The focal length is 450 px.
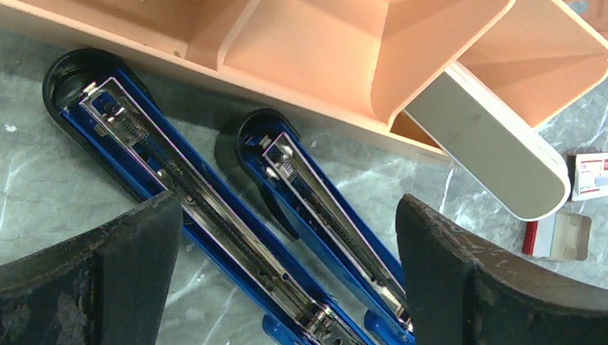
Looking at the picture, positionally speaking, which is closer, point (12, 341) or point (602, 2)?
point (12, 341)

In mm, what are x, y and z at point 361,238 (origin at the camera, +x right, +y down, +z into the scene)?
(27, 30, 209)

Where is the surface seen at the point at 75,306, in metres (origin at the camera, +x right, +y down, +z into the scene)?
(-0.041, 0.024, 0.082)

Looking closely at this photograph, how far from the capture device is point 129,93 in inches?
5.70

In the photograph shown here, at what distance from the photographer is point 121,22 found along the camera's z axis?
151mm

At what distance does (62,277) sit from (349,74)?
141 millimetres

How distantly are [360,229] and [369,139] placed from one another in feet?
0.147

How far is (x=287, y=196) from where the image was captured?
0.614 feet

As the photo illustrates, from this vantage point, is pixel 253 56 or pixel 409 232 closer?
pixel 409 232

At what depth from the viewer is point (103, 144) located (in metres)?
0.145

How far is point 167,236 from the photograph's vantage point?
13.6 centimetres

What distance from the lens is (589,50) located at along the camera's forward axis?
199 millimetres

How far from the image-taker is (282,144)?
18.0cm

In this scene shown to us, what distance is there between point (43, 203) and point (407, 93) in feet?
0.464

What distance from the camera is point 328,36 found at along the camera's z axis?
7.18 inches

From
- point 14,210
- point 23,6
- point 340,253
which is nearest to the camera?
point 23,6

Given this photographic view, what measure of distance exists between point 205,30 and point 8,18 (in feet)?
0.188

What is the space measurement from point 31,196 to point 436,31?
16.0 cm

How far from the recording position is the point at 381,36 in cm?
19.8

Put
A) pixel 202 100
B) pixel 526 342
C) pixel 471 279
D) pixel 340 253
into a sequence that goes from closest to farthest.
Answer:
pixel 526 342 < pixel 471 279 < pixel 202 100 < pixel 340 253

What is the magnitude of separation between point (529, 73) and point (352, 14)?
0.103 m

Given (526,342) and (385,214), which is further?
(385,214)

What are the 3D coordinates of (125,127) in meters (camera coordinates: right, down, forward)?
(-0.059, -0.015, 0.146)
